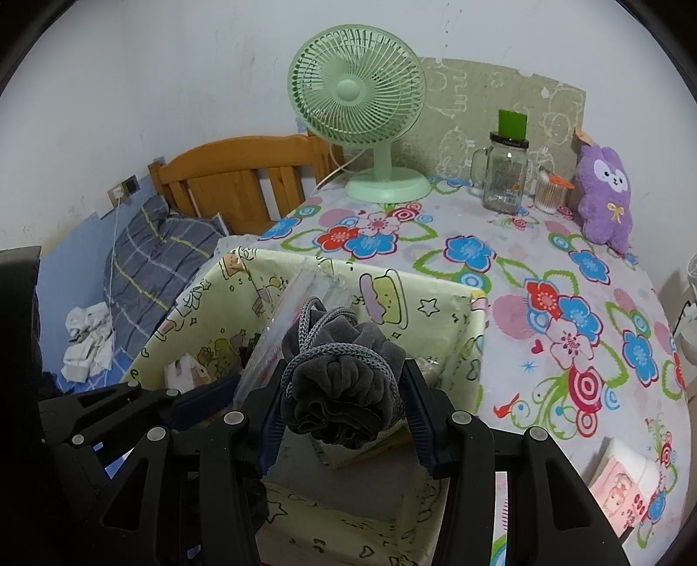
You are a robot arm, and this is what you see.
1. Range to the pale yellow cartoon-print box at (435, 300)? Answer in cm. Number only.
16.0
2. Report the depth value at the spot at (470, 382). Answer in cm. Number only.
11.1
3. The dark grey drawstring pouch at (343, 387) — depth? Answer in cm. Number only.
8.1
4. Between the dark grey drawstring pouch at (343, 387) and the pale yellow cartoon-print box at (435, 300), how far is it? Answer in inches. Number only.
4.0
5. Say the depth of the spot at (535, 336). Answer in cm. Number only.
22.6
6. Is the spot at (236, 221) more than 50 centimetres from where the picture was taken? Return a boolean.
true
